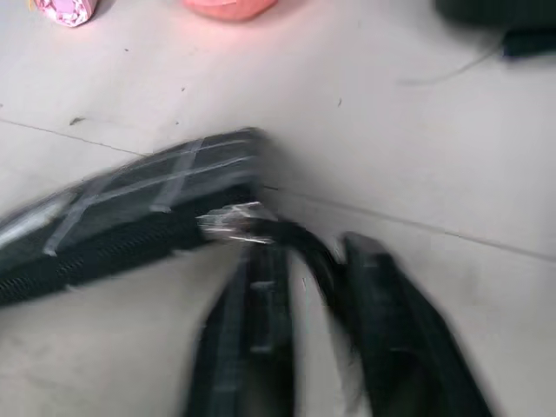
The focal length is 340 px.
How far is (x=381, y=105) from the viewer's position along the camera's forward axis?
0.20m

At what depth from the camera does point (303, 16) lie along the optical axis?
0.26 m

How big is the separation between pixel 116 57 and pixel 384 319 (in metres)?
0.33

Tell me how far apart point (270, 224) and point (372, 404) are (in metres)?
0.04

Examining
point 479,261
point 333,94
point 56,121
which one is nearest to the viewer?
point 479,261

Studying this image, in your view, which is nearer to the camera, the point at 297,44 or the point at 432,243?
the point at 432,243

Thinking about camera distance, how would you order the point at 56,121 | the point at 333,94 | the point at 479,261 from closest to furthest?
the point at 479,261 < the point at 333,94 < the point at 56,121

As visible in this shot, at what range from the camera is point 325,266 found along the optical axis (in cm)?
8.1

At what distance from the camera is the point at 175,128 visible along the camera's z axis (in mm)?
239

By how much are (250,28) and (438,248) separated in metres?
0.22

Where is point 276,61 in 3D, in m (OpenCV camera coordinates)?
(0.003, -0.107, 0.245)

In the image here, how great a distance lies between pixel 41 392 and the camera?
171 mm

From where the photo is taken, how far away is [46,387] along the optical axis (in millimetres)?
172

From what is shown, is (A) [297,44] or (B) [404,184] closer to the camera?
(B) [404,184]

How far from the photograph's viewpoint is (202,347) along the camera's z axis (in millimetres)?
62

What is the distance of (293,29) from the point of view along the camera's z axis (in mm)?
258

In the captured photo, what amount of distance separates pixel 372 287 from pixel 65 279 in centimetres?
11.2

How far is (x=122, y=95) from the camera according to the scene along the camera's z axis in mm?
273

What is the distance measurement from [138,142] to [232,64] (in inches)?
3.57

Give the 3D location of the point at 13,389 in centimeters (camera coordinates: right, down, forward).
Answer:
(-13.5, 9.5, 17.5)

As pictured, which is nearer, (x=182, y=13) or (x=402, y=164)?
(x=402, y=164)

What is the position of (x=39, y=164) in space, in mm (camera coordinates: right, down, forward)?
(-179, -34, 259)

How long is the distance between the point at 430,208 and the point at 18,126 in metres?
0.33
